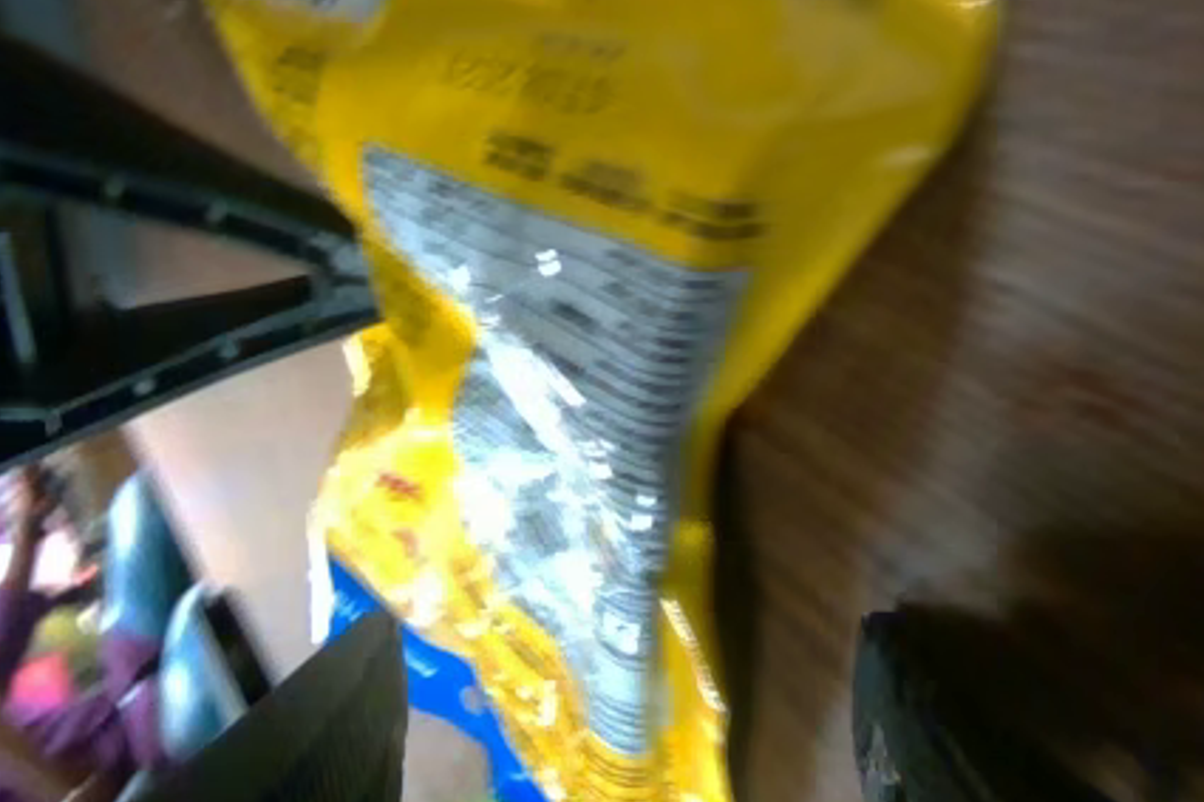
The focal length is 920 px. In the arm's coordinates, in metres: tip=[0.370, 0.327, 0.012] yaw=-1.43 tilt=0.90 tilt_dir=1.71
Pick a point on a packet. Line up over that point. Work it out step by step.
Packet: at (613, 75)
Going straight down, the gripper lands at: (781, 572)
Offset right in the picture ≈ -0.015 m
Offset up in the picture ≈ 0.057 m
Picture right, in the arm's axes = (cos(yaw), sin(yaw)) = (cos(-1.43), sin(-1.43)) = (0.140, -0.990)
Picture up, in the arm's axes = (-sin(yaw), cos(yaw)) = (0.990, 0.140)
Move = offset right * picture right + offset up * picture up = -0.015 * (0.140, -0.990) + 0.057 * (0.990, 0.140) = (0.054, 0.023) m
Goal = tip + move = (0.370, 0.327) + (0.054, 0.023) = (0.424, 0.350) m
Length of the move = sqrt(0.054^2 + 0.023^2) = 0.059 m
Lined up to begin with (within 0.02 m)? 0.059 >= 0.02, so no
